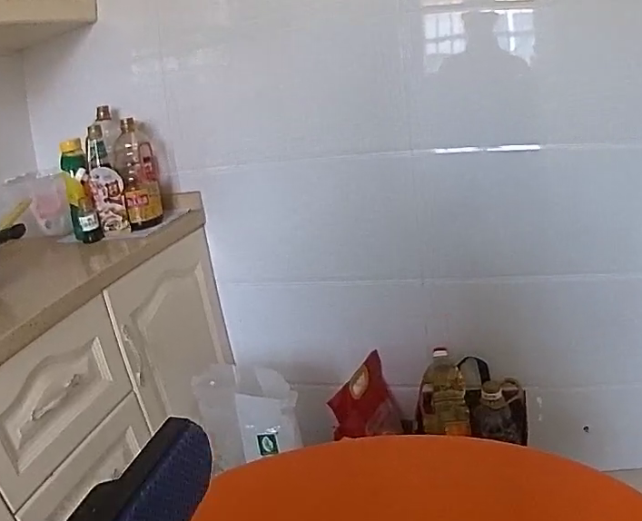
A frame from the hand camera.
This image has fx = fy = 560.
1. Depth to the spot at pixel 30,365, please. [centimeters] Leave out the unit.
81.3
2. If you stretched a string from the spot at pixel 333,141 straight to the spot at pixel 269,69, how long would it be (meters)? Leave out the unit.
0.215
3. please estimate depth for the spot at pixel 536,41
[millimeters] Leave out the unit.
980
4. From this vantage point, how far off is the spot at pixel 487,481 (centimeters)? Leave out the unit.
47.1
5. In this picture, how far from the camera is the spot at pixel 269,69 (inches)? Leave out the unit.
46.0
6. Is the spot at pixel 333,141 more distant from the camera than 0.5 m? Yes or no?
yes
